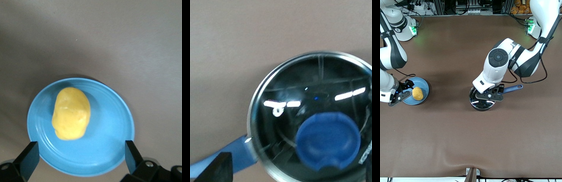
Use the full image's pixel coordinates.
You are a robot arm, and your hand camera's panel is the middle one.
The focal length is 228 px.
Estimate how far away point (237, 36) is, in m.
0.327
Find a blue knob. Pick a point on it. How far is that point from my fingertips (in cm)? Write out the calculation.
Where the fingertips would meet: at (299, 167), depth ≈ 16.4 cm
Blue knob: at (329, 140), depth ≈ 21.4 cm
Forward = object depth - fingertip depth = 21.4 - 16.4 = 5.0 cm
Right of the fingertips ≈ 2.5 cm
Down from the fingertips ≈ -0.6 cm
Distance = √(forward² + right² + down²) = √(5.0² + 2.5² + (-0.6)²) = 5.6 cm
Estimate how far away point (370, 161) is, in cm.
13.9
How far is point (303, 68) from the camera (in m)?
0.258
